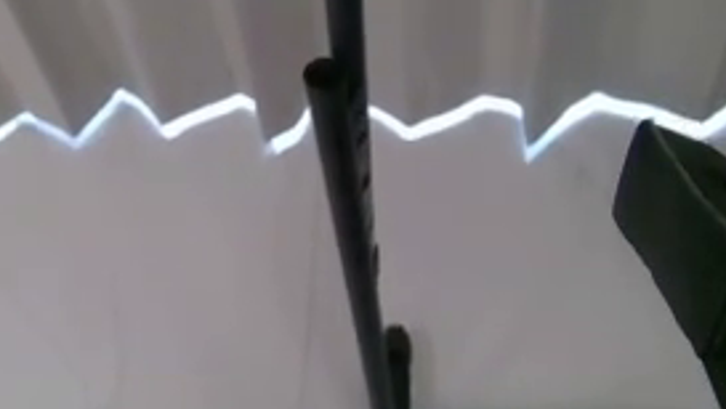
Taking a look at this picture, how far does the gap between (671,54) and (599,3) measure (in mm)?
142

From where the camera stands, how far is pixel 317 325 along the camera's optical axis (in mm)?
1200

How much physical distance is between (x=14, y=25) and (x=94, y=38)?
0.410 ft

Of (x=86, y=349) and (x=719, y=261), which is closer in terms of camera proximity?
(x=719, y=261)

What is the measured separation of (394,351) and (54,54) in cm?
69.7

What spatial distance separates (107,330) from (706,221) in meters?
1.12

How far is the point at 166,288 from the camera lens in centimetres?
123.7

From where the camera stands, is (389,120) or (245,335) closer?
(245,335)

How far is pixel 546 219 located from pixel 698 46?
31.5cm

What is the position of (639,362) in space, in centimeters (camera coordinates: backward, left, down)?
(-116.6, -34.1, 19.8)

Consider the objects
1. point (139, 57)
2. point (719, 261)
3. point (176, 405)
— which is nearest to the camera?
point (719, 261)

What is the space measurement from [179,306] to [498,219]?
474mm

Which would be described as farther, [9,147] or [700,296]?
[9,147]

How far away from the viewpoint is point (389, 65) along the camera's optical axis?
52.06 inches

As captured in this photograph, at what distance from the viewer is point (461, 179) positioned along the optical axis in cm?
132.1

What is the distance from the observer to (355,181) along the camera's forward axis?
0.50 metres

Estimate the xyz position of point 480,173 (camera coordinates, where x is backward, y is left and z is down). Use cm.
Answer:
(-132.5, -16.7, -4.7)

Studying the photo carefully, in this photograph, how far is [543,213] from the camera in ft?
4.22

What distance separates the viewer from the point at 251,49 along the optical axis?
1.28 metres

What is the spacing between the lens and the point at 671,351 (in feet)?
3.83

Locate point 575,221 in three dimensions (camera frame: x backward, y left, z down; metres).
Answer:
(-1.277, -0.291, 0.023)

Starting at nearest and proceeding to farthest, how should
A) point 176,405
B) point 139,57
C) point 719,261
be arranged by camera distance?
point 719,261
point 176,405
point 139,57

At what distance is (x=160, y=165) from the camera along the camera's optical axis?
4.424 feet
